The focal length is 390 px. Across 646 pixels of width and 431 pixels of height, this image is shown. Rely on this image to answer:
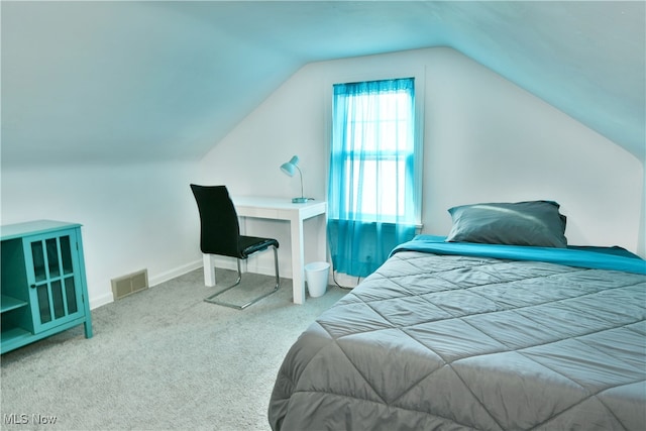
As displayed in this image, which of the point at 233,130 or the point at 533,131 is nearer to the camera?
the point at 533,131

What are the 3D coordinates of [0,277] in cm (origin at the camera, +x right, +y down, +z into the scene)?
(-204, 39, 249)

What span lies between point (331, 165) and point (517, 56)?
5.62ft

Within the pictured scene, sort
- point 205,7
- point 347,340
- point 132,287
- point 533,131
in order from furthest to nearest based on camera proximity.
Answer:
point 132,287 > point 533,131 > point 205,7 > point 347,340

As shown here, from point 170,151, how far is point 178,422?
2.46 meters

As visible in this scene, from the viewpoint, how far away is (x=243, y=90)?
3312mm

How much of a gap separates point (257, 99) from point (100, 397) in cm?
262

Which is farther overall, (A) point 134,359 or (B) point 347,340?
(A) point 134,359

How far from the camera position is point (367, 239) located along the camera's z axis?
3.40 m

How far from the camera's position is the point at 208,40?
2451mm

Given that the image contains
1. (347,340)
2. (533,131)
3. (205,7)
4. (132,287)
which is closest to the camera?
(347,340)

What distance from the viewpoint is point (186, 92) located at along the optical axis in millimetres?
2885

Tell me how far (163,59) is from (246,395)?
2024 mm

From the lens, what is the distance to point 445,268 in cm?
208

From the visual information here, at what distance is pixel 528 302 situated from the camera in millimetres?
1630

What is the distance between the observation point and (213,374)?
2.23 meters

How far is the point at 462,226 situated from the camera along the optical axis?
2.66 metres

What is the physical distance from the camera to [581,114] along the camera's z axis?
96.0 inches

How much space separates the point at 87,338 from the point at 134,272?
907mm

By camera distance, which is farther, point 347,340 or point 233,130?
point 233,130

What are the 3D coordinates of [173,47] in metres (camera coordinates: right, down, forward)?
(-0.90, -1.01, 2.37)

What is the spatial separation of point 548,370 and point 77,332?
2883mm

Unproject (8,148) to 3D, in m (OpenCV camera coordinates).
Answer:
(-1.93, -0.41, 2.41)
